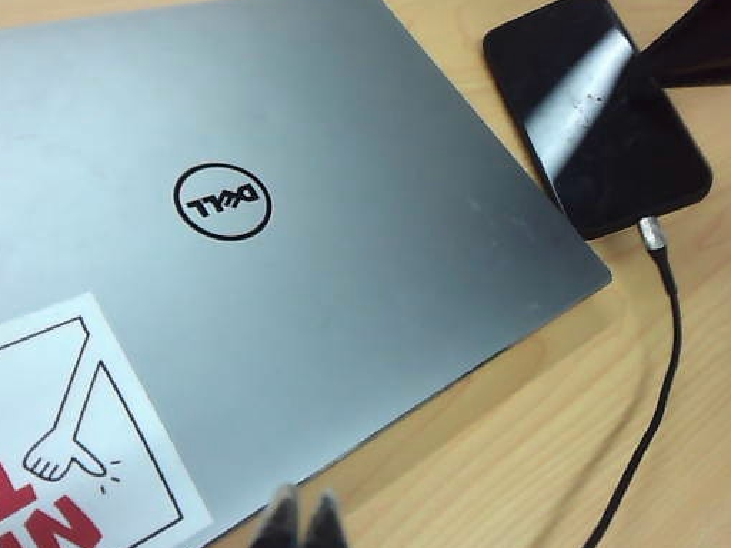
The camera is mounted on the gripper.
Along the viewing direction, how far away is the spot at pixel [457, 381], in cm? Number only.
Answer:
27.1
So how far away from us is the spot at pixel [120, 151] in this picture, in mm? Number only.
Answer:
266
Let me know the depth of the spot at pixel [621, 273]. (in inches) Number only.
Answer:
14.3
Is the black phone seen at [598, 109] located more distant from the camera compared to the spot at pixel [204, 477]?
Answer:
yep
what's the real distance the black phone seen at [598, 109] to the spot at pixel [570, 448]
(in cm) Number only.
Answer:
20.1
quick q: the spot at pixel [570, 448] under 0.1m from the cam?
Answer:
nope
